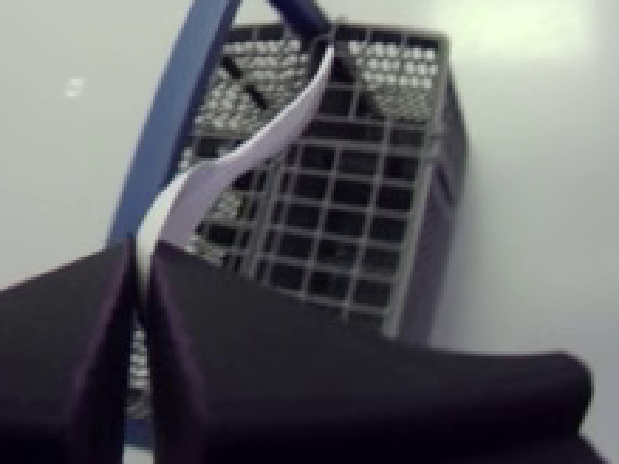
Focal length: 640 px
Looking at this photo, what's the depth of point (334, 154)?
Close to 307 millimetres.

Which lies at the greater depth: point (521, 157) or point (236, 241)?
That would be point (521, 157).

What distance separates point (236, 241) from point (450, 281)?
The distance is about 149 millimetres.

